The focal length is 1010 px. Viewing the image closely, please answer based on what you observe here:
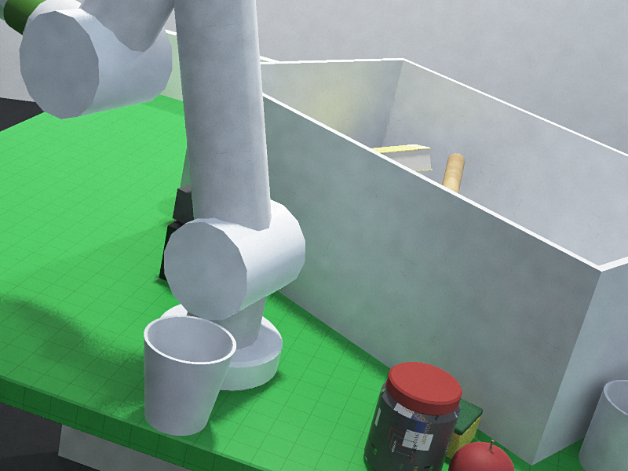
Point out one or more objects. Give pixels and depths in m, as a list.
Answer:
- jar (414, 419): 0.904 m

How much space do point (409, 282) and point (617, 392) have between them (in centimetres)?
24.3

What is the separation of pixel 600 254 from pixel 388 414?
564 mm

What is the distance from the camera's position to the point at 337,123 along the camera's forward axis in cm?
151.2

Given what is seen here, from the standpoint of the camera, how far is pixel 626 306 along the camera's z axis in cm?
100.7

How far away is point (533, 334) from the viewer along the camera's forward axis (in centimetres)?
98.9

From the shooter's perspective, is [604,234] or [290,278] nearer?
[290,278]

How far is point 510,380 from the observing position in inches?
39.99

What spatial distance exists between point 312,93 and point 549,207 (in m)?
0.369

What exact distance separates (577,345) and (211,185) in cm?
38.1

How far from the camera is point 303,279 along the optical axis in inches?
47.64

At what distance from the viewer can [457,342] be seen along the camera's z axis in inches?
41.63

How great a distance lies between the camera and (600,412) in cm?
101.0

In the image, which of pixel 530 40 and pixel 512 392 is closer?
pixel 512 392

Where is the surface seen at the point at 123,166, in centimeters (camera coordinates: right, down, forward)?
(-28.5, -10.4, 151.3)

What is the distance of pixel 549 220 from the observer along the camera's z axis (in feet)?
4.635

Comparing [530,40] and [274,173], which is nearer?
[274,173]

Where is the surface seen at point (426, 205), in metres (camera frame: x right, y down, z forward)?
(0.118, -0.032, 1.061)
